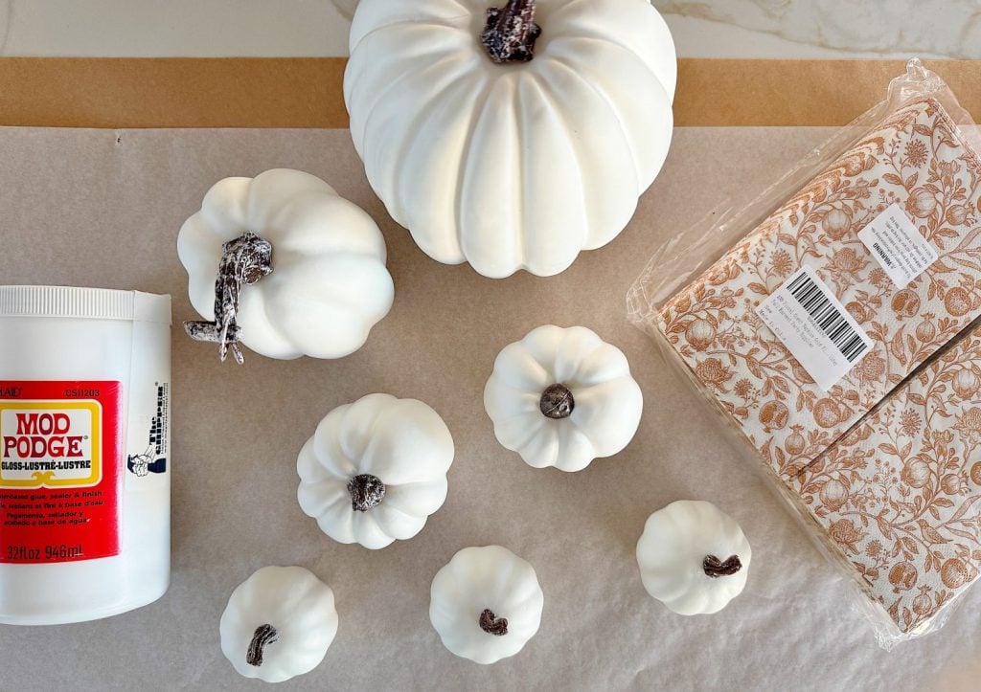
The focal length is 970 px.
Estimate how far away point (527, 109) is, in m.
0.40
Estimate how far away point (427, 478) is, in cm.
46.9
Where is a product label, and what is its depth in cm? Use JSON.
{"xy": [814, 327], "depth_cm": 46.2}
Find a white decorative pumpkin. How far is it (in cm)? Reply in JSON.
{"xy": [303, 265], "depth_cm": 43.9}
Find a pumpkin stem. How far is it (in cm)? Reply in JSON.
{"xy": [228, 289], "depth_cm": 41.2}
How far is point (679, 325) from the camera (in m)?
0.48
